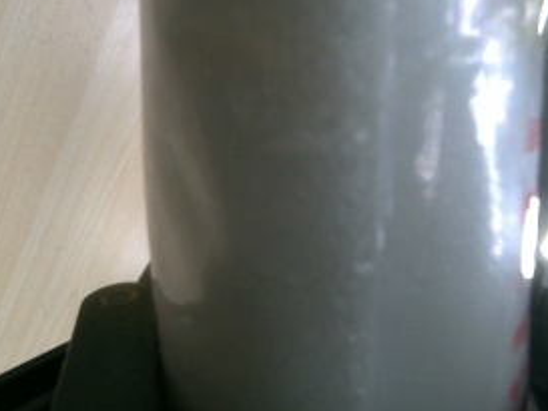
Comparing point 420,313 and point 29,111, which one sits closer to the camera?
point 420,313

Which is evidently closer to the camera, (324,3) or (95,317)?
(324,3)

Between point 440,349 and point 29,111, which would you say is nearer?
point 440,349

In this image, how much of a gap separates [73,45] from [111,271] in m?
0.188

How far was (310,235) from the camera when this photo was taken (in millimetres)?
51

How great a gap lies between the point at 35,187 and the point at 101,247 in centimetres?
10.1

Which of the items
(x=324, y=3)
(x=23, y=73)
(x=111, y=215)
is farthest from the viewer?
(x=111, y=215)

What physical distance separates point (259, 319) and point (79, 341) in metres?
0.031

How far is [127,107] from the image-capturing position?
27.0 centimetres

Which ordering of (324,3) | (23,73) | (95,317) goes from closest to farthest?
(324,3) < (95,317) < (23,73)

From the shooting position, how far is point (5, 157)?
7.94 inches

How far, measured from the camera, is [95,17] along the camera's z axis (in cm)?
20.7

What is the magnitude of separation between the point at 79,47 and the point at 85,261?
0.161 metres

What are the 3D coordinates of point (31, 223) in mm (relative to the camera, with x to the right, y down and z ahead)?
(-134, 10, 243)

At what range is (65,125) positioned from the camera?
0.745ft

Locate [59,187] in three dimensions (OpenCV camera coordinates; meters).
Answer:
(-0.122, -0.010, 0.249)

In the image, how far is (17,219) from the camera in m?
0.232

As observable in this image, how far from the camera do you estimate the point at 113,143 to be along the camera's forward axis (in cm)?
27.4

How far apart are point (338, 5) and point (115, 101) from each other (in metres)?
0.236

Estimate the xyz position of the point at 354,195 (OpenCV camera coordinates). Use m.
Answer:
(0.009, -0.001, 0.050)

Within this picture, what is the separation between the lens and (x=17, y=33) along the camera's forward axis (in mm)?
174

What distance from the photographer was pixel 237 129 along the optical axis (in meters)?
0.051

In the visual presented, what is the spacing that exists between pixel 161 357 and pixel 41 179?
0.657ft
